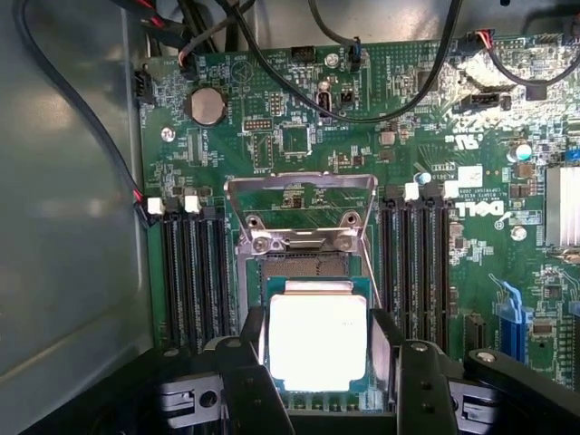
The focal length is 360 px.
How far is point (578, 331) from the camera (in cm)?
20.1
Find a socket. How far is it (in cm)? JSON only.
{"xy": [304, 265], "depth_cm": 20.1}
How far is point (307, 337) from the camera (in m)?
0.140
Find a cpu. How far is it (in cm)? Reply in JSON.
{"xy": [318, 340], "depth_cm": 13.9}
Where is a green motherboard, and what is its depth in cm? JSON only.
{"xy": [291, 136], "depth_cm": 20.2}
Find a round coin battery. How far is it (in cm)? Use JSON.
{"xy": [206, 107], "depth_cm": 19.8}
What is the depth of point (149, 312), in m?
0.214
